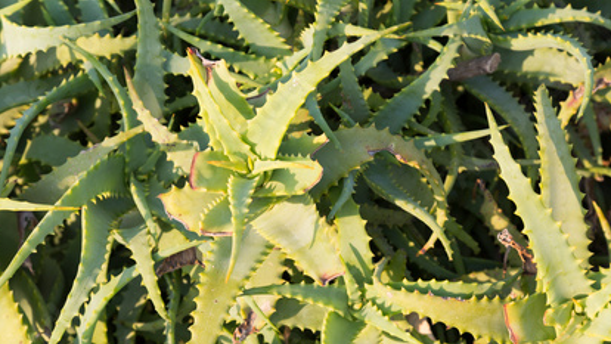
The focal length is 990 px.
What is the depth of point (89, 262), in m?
1.07
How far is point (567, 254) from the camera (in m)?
1.05
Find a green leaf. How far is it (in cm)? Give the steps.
Pixel: (540, 229)
Edge pixels: (486, 109), (573, 297)
Apparent size = √((573 - 486)² + (297 - 109)²) = 207 px
Actual size ≈ 22.0 cm
Depth = focal length × actual size / apparent size = 990 × 22.0 / 207 = 105.2 cm
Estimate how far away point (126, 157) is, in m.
1.13
